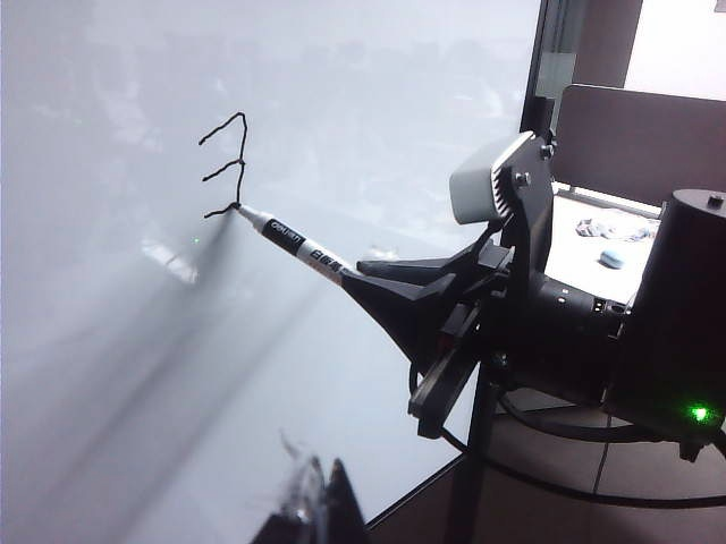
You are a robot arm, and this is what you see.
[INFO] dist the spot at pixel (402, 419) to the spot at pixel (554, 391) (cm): 35.3
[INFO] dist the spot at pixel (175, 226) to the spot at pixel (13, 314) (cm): 9.6
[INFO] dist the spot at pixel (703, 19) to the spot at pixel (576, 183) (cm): 128.7
